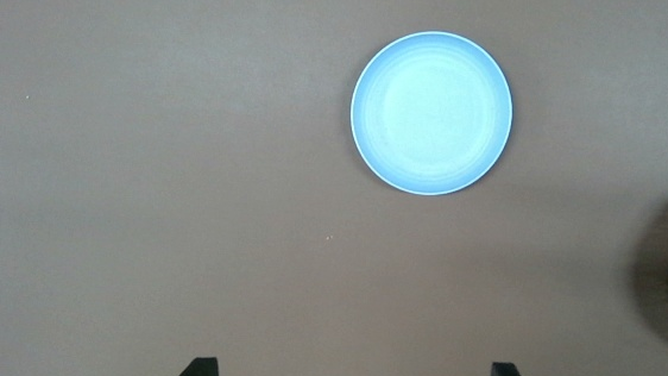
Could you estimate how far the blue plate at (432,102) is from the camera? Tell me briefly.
About 0.583 m from the camera.
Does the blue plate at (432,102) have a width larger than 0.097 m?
yes
